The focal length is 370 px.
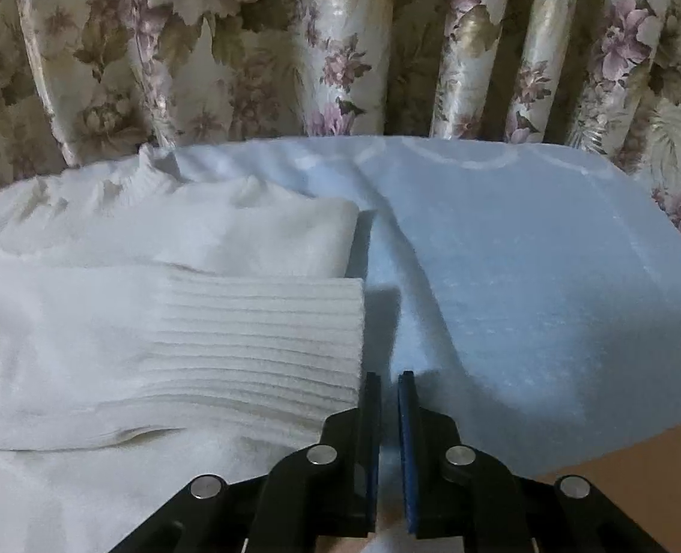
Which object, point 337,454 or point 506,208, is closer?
point 337,454

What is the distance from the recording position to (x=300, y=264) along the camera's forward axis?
156mm

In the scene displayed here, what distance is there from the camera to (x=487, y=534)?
48 mm

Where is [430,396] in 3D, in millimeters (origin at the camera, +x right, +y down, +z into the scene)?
(32, 44, 128)

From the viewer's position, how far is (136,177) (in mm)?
230

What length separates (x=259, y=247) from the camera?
162 millimetres

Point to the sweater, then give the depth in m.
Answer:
(83,329), 0.142 m

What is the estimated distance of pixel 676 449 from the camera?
0.321 feet

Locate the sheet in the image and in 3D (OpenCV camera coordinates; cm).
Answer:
[564,293], at (10.9, 0.7, 15.8)

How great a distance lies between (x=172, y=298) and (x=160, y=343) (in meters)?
0.022

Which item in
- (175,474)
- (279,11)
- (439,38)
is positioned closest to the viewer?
(175,474)

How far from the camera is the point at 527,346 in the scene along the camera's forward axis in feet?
0.461

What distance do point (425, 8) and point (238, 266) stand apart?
452mm

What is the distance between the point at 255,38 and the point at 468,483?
49.5 cm

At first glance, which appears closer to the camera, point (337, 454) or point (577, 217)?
point (337, 454)

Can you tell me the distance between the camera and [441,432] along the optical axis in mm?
84

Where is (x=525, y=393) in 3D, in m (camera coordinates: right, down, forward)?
(0.071, 0.046, 0.127)

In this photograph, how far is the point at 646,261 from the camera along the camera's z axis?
0.172 m

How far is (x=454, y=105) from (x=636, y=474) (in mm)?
390
